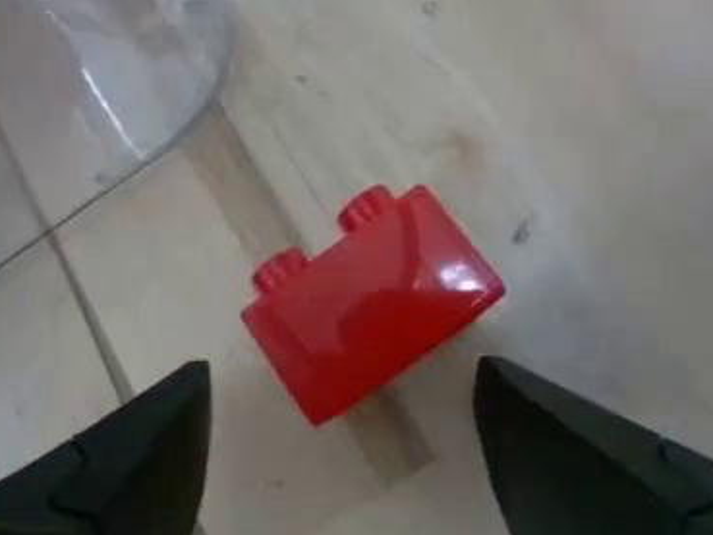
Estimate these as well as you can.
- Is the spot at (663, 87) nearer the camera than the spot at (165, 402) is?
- No
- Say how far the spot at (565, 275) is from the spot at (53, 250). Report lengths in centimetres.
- 9.9 centimeters
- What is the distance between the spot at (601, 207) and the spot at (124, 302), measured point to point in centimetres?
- 9.1 centimeters
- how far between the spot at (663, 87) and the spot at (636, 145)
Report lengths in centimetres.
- 1.2 centimeters
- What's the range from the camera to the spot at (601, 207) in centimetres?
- 11.7 centimeters
